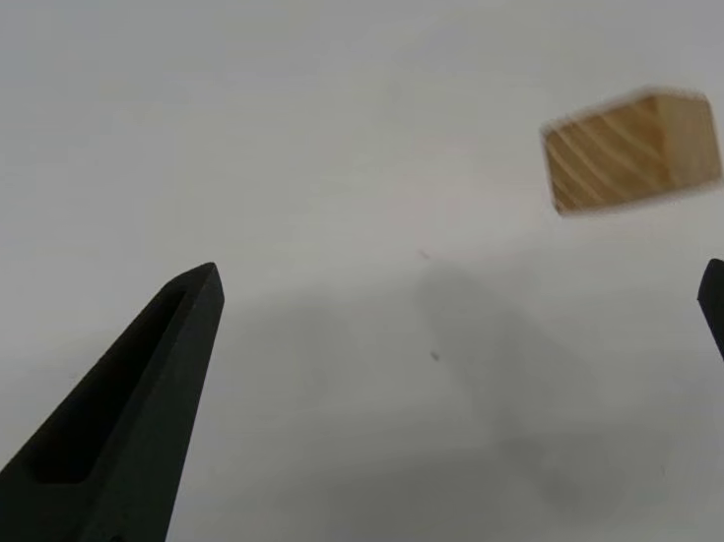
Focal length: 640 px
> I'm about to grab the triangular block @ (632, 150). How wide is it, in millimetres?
27 millimetres
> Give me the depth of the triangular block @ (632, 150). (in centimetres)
16 centimetres
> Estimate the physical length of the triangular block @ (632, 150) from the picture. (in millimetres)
49 millimetres
